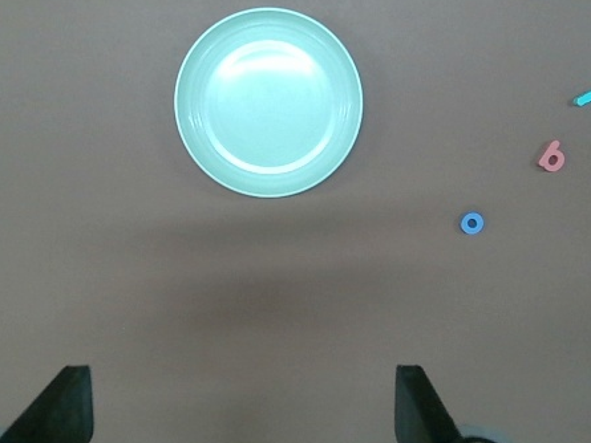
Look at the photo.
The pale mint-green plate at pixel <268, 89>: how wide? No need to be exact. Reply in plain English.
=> Maybe 20 centimetres.
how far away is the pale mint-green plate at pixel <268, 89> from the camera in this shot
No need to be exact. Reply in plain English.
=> Looks like 55 centimetres.
